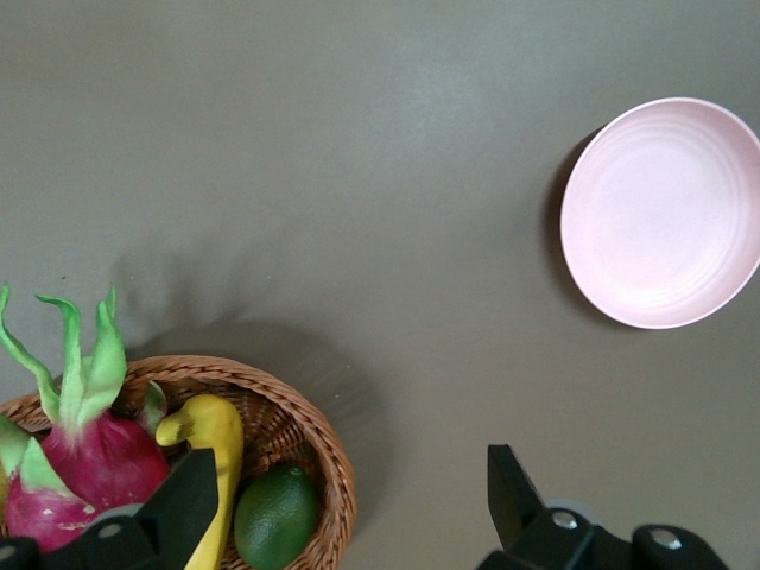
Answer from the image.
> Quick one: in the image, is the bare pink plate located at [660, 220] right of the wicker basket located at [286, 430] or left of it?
Right.
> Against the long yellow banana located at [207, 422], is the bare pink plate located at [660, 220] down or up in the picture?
Up.
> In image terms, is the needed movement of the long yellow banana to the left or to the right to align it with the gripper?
Right.
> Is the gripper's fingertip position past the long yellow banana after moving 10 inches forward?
Yes.
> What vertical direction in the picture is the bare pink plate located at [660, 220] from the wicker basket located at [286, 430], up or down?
Up.
